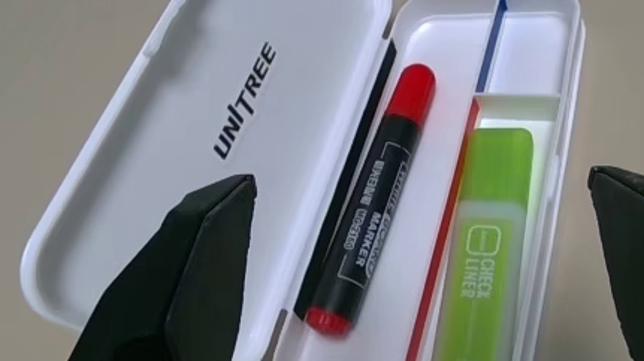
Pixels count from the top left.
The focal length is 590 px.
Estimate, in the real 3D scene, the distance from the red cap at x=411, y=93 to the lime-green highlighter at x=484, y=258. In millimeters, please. 86
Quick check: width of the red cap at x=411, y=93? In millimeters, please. 16
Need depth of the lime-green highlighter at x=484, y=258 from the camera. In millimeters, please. 207
